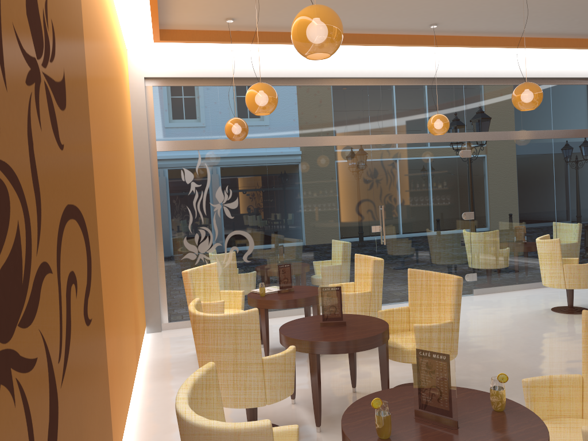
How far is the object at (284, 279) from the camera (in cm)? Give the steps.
Edges: (284, 264), (286, 292)
True size ≈ 32.1 cm
Apparent size = √((286 − 284)² + (292 − 264)²) = 28 px
Focal length ≈ 510 px
Distance = focal length × true size / apparent size = 510 × 32.1 / 28 = 584.7 cm
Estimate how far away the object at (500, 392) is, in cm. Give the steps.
Edges: (500, 373), (496, 411)
True size ≈ 17.5 cm
Apparent size = √((500 − 496)² + (411 − 373)²) = 38 px
Distance = focal length × true size / apparent size = 510 × 17.5 / 38 = 234.9 cm
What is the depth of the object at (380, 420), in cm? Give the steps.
Edges: (377, 397), (386, 439)
True size ≈ 17.8 cm
Apparent size = √((386 − 377)² + (439 − 397)²) = 43 px
Distance = focal length × true size / apparent size = 510 × 17.8 / 43 = 211.1 cm
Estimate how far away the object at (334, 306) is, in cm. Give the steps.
Edges: (332, 286), (333, 325)
True size ≈ 31.2 cm
Apparent size = √((333 − 332)² + (325 − 286)²) = 39 px
Distance = focal length × true size / apparent size = 510 × 31.2 / 39 = 408.0 cm
